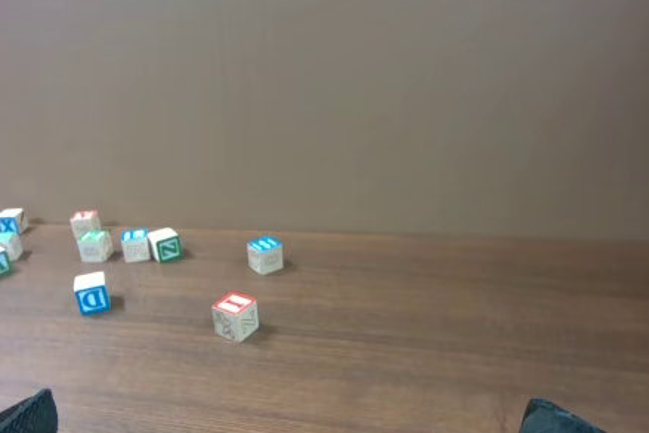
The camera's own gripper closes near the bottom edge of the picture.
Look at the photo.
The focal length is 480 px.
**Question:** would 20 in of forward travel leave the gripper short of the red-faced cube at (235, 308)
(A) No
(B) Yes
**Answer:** (A) No

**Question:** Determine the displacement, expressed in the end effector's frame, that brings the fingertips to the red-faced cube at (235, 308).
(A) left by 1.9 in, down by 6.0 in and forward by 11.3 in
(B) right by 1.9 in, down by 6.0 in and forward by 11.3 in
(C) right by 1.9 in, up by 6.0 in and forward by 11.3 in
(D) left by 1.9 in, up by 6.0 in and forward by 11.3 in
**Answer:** (A) left by 1.9 in, down by 6.0 in and forward by 11.3 in

